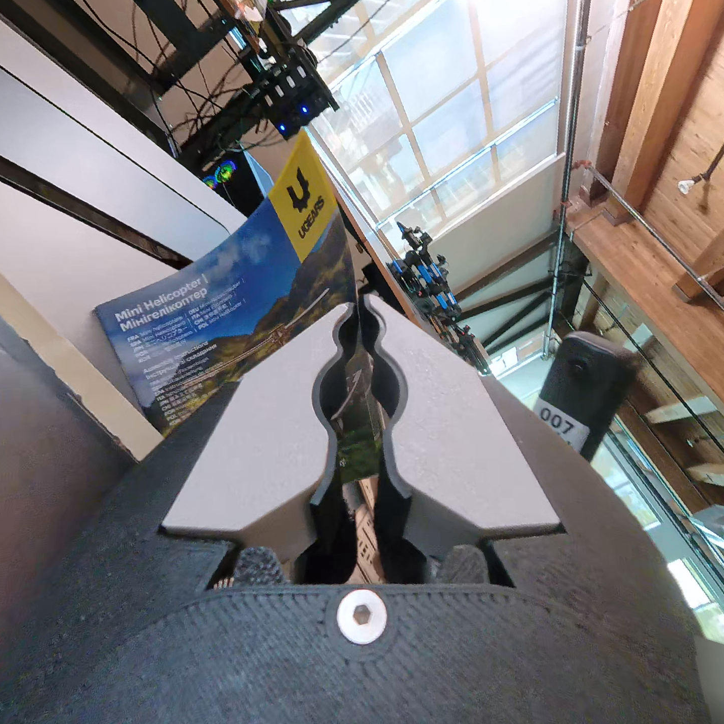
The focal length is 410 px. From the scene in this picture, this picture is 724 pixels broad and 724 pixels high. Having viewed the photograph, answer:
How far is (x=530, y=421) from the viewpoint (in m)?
0.084

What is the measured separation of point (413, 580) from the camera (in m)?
0.239

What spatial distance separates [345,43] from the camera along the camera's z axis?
95.78 inches

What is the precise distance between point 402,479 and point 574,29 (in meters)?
4.144

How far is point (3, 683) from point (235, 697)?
0.029m

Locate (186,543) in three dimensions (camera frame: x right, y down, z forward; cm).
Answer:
(-2.7, 2.8, 6.4)

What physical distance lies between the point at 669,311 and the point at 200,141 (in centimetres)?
509.1

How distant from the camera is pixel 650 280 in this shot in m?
4.657

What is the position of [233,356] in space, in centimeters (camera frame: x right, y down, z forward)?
(-5.9, -0.3, 18.5)

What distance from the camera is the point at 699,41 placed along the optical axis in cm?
271.2

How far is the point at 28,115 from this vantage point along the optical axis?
244mm

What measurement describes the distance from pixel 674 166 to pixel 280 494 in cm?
516.3

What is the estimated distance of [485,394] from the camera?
0.091 metres

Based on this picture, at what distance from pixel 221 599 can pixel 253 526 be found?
1.3cm

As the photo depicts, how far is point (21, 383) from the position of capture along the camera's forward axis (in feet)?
0.380

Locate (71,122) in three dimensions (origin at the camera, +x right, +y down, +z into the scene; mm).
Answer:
(-206, -170, 279)

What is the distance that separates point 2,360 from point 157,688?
11.2 cm

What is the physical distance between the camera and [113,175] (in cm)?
29.0
